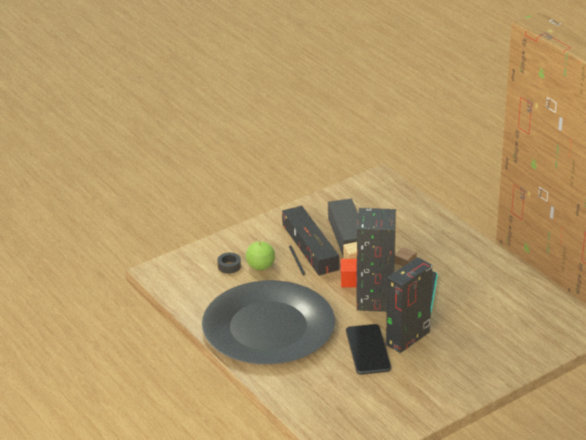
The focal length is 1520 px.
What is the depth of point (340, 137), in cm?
517.0
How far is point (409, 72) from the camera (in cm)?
552.1
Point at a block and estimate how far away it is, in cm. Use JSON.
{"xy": [343, 221], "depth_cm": 326.8}
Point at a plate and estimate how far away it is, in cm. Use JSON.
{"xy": [268, 322], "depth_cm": 306.0}
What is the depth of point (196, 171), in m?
5.016
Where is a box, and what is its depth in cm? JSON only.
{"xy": [310, 240], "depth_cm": 322.3}
